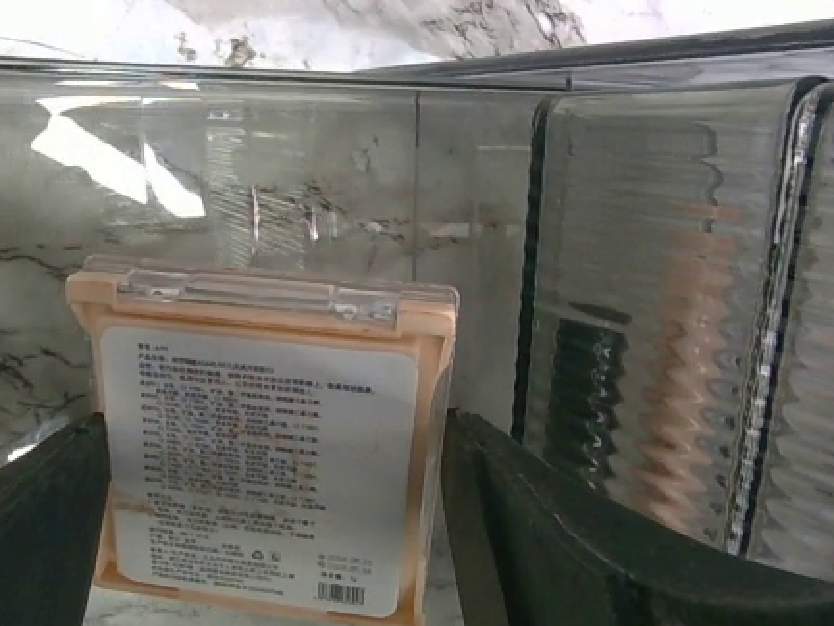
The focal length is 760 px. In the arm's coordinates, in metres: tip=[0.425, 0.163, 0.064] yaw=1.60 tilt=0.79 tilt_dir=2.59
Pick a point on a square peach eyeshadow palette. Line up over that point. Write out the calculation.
Square peach eyeshadow palette: pixel (260, 501)
Going straight down, the gripper lands at: (284, 431)
Error right in the picture ≈ -0.008 m
Error up in the picture ≈ -0.011 m
Picture right, in the arm's axes = (cos(yaw), sin(yaw)) = (cos(1.60), sin(1.60)) = (-0.029, 1.000)
Picture up, in the arm's axes = (-sin(yaw), cos(yaw)) = (-1.000, -0.029)
Move = error right * picture right + error up * picture up = -0.008 * (-0.029, 1.000) + (-0.011) * (-1.000, -0.029) = (0.011, -0.008) m
Goal = tip + move = (0.425, 0.163) + (0.011, -0.008) = (0.436, 0.155) m
Length of the move = sqrt(0.011^2 + (-0.008)^2) = 0.014 m
Lined up before the move (within 0.02 m)? 0.014 < 0.02, so yes
